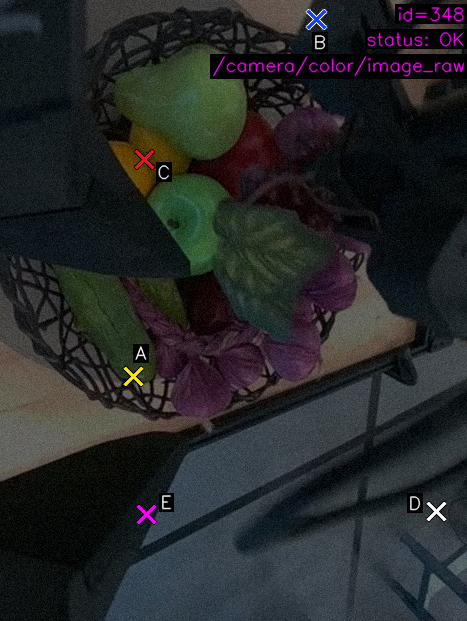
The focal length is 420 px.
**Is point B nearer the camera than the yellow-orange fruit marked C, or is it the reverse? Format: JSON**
{"result": "point B"}

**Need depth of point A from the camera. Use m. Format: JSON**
{"result_m": 0.34}

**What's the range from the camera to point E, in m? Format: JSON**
{"result_m": 0.08}

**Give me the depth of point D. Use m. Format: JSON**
{"result_m": 3.13}

